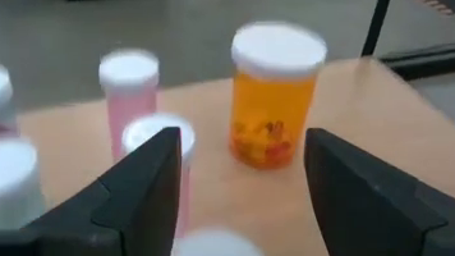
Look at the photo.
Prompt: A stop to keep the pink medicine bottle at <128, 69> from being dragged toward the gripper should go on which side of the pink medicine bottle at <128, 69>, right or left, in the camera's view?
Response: Right.

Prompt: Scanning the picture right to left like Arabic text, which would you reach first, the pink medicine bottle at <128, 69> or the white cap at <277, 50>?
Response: The white cap.

